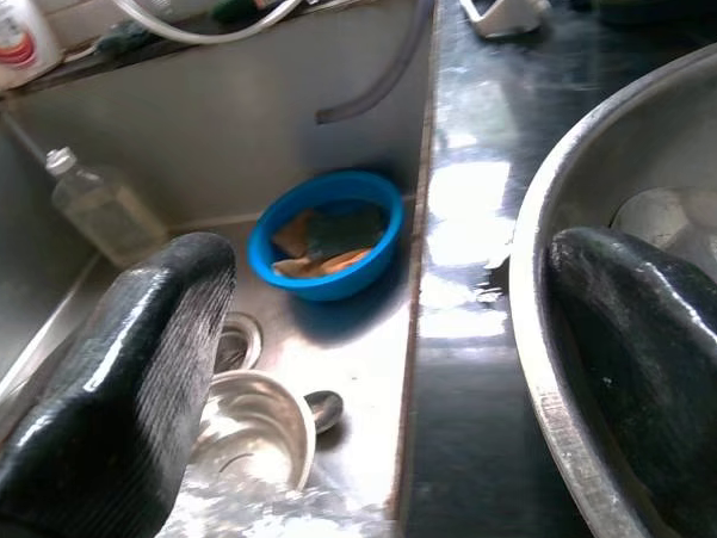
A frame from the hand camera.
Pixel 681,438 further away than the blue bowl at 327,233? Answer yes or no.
No
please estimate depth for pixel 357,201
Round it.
Approximately 51cm
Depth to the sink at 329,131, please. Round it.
Approximately 48cm
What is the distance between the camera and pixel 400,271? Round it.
Approximately 46cm
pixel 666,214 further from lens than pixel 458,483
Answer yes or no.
Yes
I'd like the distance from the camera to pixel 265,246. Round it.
Approximately 49cm
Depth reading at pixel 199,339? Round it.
Approximately 8cm
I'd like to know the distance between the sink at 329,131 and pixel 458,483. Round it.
Approximately 42cm
